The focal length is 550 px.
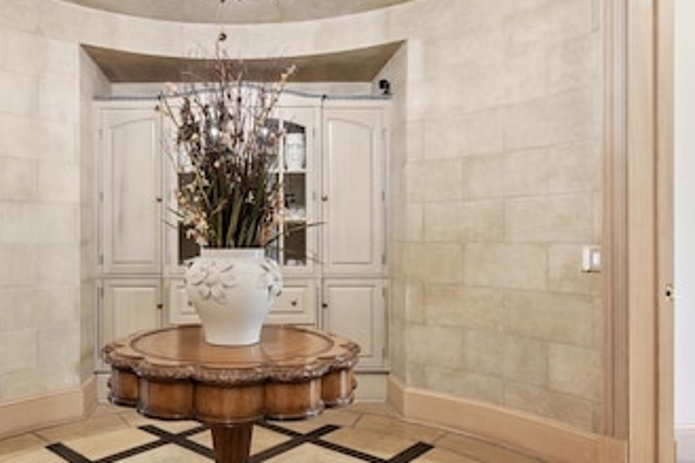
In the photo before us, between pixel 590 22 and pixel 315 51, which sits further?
pixel 315 51

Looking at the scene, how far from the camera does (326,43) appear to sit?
4.18 meters

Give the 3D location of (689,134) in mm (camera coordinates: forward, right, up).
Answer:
(3484, 1792, 517)

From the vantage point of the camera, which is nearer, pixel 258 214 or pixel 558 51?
pixel 258 214

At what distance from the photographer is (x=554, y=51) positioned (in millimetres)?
3409

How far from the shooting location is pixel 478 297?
3.69 metres

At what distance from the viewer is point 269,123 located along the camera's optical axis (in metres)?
2.05

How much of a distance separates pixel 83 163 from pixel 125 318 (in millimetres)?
1186

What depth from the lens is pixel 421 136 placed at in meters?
3.93

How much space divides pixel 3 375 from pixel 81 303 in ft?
2.29

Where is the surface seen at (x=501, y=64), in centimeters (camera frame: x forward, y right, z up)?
(361, 87, 99)

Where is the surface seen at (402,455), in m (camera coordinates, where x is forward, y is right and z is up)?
(3.25, 0.28, -1.30)

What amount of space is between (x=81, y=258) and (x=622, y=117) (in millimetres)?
3298

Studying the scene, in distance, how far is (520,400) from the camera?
3475 millimetres

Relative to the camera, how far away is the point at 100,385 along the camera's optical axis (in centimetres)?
378

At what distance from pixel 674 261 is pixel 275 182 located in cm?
244

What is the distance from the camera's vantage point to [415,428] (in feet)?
12.4

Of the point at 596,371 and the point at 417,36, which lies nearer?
the point at 596,371

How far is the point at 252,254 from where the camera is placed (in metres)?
1.92

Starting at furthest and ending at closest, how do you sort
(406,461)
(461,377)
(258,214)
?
1. (461,377)
2. (406,461)
3. (258,214)

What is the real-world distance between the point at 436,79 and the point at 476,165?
661 millimetres

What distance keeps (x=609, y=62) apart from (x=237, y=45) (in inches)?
94.2

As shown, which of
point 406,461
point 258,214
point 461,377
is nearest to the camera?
point 258,214
